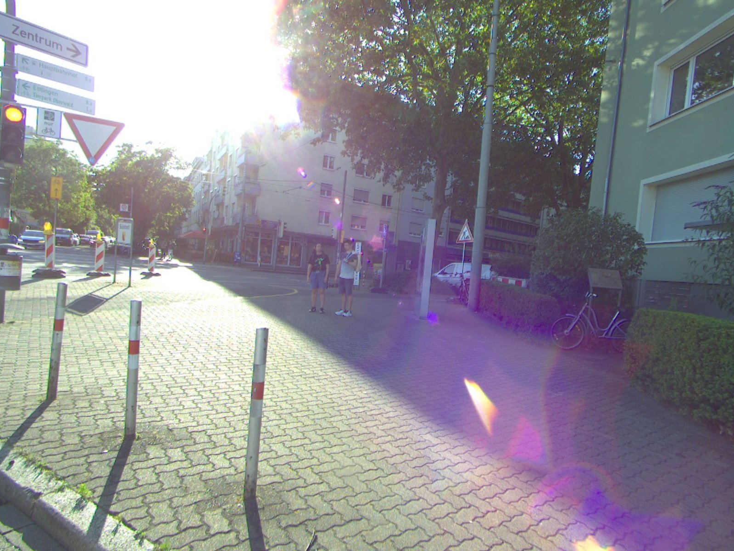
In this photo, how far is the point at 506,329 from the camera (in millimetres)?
10770

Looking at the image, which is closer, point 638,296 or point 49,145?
point 638,296

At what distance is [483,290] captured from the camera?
13.2 meters

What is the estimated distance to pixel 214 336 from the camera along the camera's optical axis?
7162 mm

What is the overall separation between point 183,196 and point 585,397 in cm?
4196

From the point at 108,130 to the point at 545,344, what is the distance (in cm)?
836

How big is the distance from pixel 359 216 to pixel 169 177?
728 inches

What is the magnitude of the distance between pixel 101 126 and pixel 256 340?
4.01 m

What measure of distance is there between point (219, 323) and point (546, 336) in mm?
6174

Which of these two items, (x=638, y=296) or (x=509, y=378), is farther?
(x=638, y=296)

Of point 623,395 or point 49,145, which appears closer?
point 623,395

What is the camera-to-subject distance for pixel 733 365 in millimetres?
3995

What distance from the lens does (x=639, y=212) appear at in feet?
37.7

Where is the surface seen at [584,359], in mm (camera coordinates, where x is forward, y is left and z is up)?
(7751, -3817, -1412)

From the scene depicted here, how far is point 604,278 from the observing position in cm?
879

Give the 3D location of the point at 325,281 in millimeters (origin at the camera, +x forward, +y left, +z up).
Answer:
(10731, 968, -134)

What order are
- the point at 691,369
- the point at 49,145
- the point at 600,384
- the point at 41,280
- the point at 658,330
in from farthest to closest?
the point at 49,145 → the point at 41,280 → the point at 600,384 → the point at 658,330 → the point at 691,369

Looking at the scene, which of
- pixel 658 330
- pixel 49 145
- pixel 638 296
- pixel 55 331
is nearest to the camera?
pixel 658 330

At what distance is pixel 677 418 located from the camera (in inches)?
187

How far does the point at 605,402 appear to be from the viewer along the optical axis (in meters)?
5.20

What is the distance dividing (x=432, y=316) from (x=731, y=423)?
809 cm

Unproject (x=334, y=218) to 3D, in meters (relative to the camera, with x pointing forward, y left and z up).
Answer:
(47.15, 3.36, 5.68)

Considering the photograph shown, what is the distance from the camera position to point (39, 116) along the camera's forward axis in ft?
23.0
